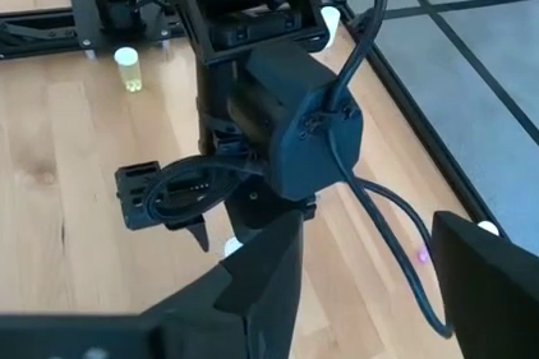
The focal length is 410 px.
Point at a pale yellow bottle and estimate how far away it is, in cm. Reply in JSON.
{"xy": [125, 56], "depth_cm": 53.0}
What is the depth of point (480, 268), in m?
0.08
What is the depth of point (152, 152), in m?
0.53
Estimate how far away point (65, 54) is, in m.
0.59
